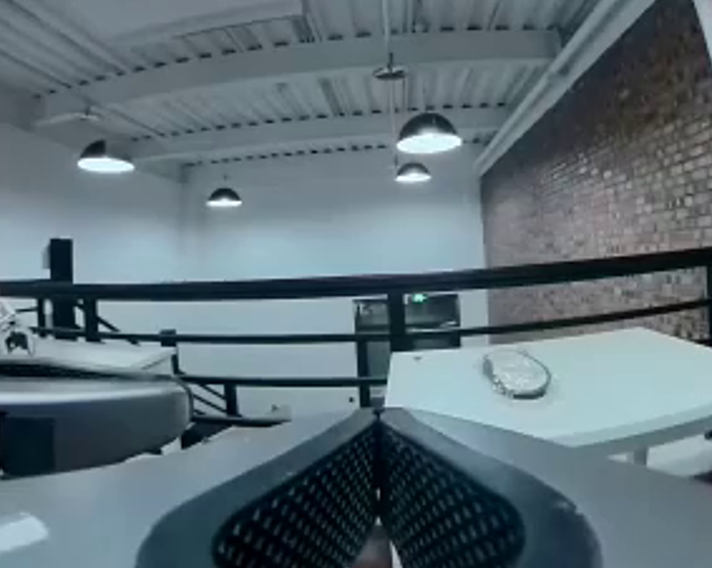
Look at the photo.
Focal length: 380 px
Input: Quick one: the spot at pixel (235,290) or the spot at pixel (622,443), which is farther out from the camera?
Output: The spot at pixel (235,290) is the farther one.
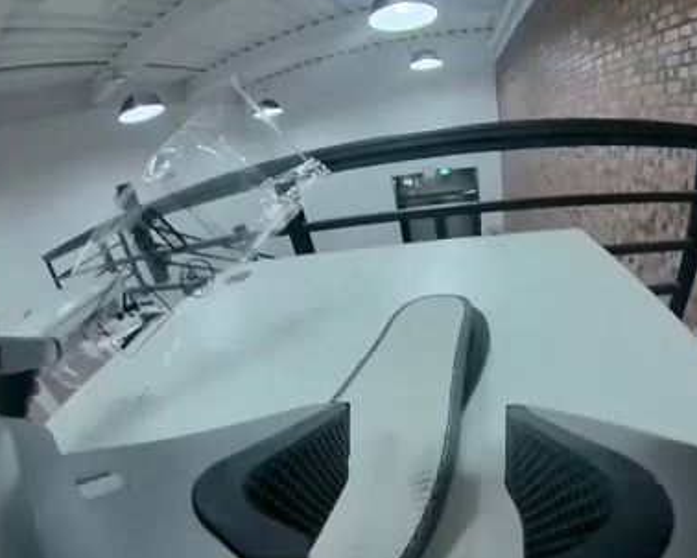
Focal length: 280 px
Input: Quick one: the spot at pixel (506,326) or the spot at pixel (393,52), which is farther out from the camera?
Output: The spot at pixel (393,52) is the farther one.
